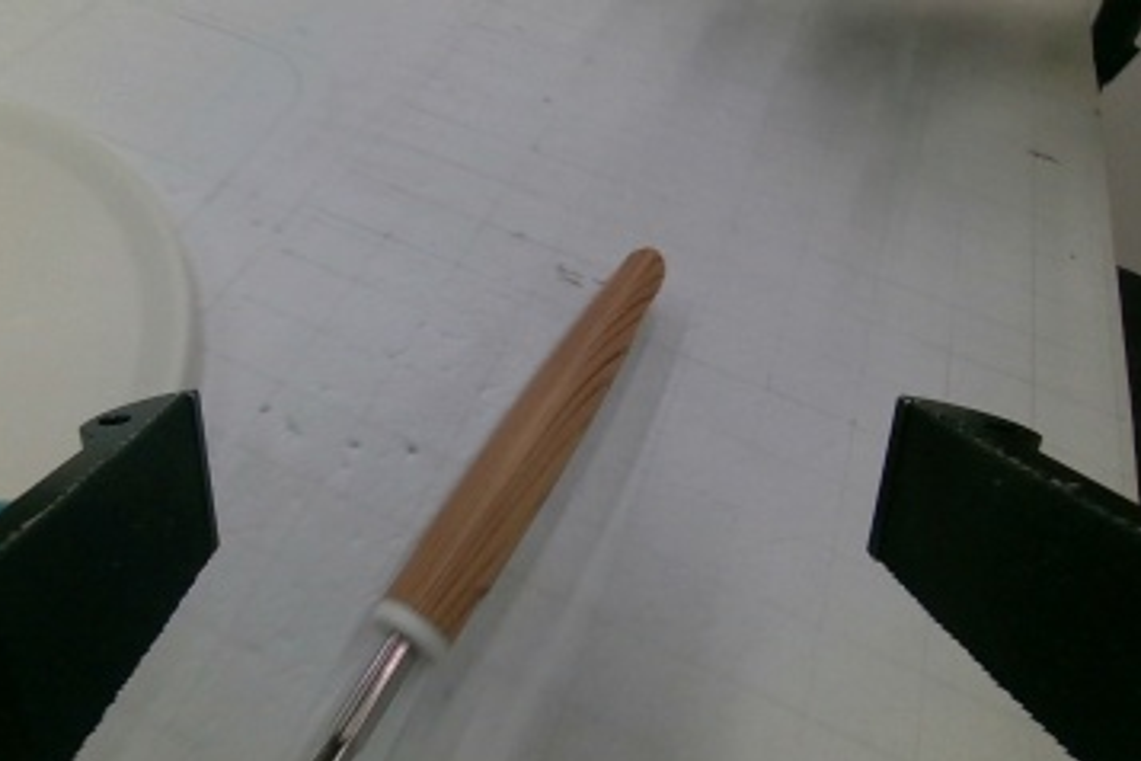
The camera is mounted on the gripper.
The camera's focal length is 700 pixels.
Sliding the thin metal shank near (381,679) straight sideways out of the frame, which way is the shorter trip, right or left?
Left

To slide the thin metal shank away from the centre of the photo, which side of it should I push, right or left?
Right

